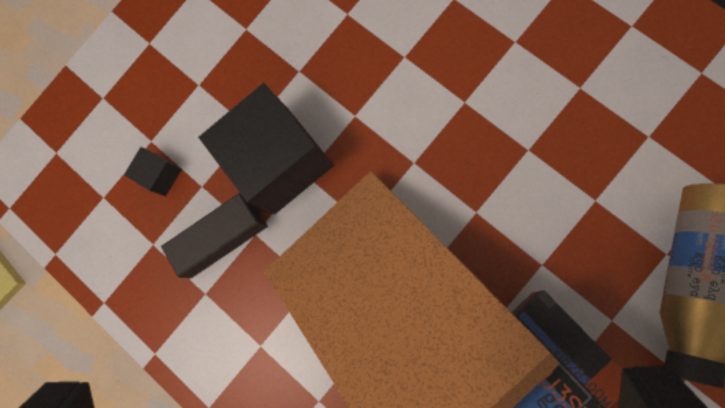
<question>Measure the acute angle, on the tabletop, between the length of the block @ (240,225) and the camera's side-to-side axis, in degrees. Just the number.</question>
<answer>33</answer>
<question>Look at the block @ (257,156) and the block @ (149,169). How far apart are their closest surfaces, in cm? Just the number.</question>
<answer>4</answer>
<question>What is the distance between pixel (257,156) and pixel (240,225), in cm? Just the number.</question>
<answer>5</answer>
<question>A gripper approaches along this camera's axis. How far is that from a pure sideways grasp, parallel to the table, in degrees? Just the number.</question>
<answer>76</answer>
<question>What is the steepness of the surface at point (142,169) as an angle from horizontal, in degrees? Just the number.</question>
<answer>0</answer>
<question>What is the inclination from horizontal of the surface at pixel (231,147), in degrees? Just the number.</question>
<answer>0</answer>
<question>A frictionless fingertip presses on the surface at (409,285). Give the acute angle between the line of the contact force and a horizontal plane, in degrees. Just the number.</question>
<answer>61</answer>
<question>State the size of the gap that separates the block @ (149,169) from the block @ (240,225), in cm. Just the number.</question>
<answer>4</answer>
